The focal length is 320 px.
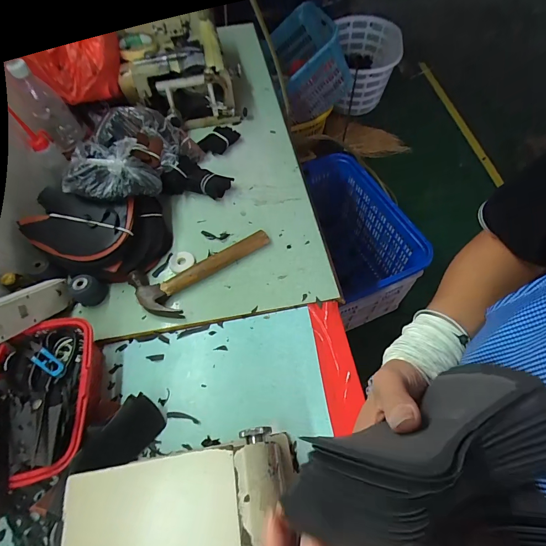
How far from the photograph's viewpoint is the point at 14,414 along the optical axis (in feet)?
1.443

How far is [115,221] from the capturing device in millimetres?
584

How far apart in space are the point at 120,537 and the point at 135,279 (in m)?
0.392

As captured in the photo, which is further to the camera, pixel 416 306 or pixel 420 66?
pixel 420 66

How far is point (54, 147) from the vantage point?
2.384ft

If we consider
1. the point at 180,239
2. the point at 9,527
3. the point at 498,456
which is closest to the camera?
the point at 498,456

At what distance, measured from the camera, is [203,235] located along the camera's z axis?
26.71 inches

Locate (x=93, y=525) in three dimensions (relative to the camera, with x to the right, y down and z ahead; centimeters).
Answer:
(-17.9, 25.1, 32.1)

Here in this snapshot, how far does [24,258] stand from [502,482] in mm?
724

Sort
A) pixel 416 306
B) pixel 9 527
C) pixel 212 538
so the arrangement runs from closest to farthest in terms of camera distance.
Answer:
pixel 212 538
pixel 9 527
pixel 416 306

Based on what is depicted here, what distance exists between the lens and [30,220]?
59.3 centimetres

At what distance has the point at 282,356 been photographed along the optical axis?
1.769 feet

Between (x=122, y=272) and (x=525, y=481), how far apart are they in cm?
61.9

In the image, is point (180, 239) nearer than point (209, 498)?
No

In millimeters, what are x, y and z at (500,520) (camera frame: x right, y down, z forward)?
(120, 130, 170)

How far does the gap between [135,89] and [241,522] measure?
0.940 m

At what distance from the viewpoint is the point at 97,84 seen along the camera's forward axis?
748 mm

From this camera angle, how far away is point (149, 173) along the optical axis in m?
0.654

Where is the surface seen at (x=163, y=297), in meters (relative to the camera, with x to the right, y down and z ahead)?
(-0.199, 0.044, 0.584)

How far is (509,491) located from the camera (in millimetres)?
174

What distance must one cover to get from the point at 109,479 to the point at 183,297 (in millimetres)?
306

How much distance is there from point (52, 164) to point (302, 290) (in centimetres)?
63.8
